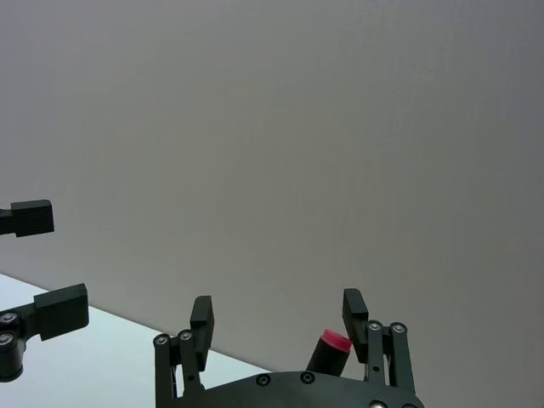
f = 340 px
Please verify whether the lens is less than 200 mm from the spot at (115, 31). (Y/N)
N.
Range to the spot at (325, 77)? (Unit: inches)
~11.2 in.
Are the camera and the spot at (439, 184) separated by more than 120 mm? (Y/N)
Y.
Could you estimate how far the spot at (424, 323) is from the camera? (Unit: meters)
~0.296 m.
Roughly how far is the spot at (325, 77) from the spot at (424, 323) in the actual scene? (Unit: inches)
~9.2 in.
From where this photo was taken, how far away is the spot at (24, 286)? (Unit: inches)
~17.1 in.
